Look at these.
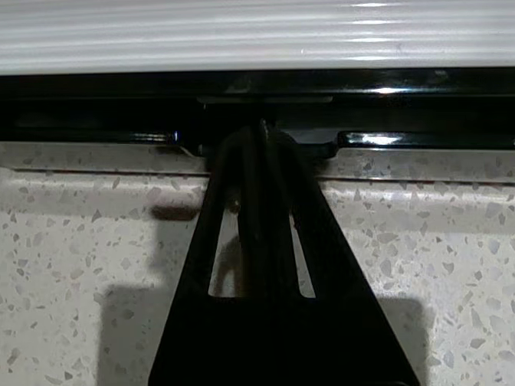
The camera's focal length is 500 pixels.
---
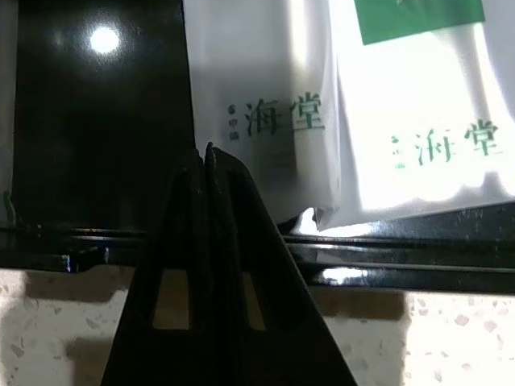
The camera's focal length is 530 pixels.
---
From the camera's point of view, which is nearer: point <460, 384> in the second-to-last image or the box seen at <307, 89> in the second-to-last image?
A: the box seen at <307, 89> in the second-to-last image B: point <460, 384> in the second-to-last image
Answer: A: the box seen at <307, 89> in the second-to-last image
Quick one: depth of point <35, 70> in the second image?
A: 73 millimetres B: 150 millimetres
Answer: B: 150 millimetres
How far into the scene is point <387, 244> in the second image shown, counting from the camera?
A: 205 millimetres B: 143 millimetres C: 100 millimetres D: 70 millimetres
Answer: B: 143 millimetres
